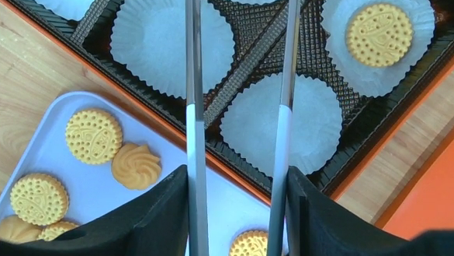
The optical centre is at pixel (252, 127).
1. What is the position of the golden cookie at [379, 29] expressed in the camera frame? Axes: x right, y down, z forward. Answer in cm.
(9.5, -7.4, 24.9)
